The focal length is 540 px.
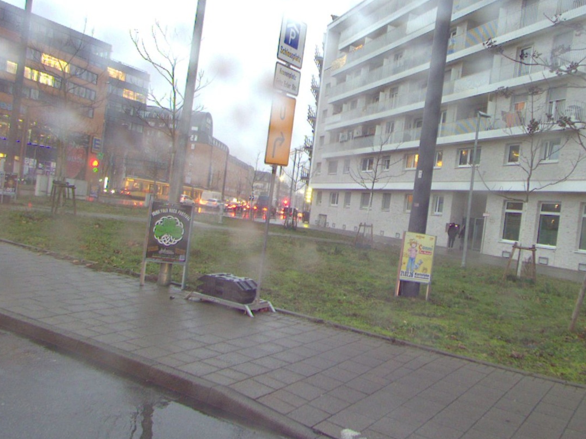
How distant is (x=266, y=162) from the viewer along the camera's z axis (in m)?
6.87

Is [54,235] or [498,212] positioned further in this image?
[498,212]

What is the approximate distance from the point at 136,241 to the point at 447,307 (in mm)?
8516

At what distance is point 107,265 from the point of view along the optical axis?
9.58 metres

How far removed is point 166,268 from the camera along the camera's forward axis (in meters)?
8.45

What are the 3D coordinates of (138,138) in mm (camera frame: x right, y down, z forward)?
(-11783, -5957, 42406)

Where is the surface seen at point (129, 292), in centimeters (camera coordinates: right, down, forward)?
(-231, 100, 784)

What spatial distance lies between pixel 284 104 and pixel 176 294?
311 centimetres

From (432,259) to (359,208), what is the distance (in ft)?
129

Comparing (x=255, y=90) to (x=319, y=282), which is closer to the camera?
(x=255, y=90)

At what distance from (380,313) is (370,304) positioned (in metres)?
0.86

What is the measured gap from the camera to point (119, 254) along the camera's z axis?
37.0 ft

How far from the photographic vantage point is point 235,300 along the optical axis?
731 centimetres

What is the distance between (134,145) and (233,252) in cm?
3146

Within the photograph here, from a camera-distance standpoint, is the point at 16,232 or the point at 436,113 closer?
the point at 436,113

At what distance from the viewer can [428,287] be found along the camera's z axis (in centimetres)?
1004

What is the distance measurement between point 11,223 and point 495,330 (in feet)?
43.0

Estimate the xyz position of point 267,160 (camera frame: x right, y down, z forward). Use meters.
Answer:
(-0.32, -0.73, 6.92)

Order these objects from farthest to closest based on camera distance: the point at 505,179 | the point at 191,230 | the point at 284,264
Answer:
the point at 505,179 > the point at 284,264 > the point at 191,230

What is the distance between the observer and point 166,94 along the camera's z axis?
12.7 meters

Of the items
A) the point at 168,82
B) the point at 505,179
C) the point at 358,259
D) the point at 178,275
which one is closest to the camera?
the point at 178,275

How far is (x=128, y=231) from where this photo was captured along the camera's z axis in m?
17.4

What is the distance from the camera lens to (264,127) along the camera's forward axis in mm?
7063
